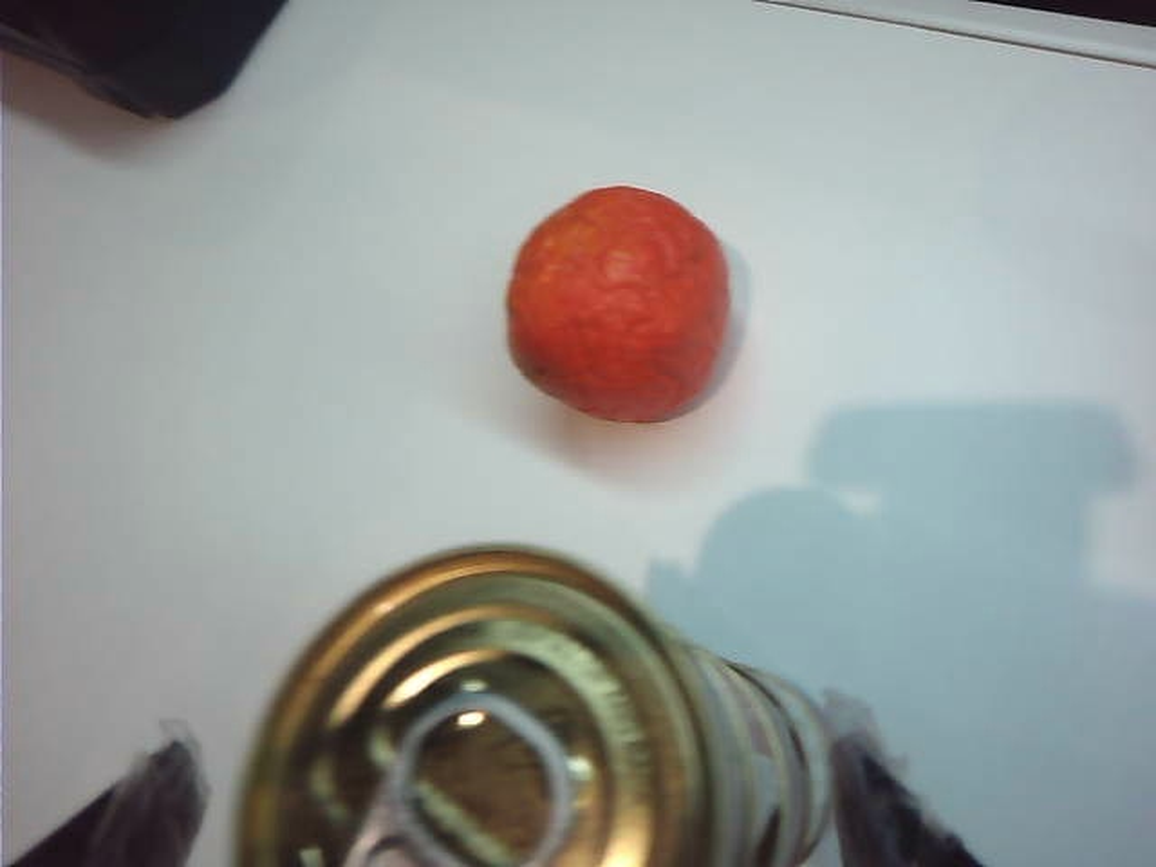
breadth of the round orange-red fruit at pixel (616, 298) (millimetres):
68
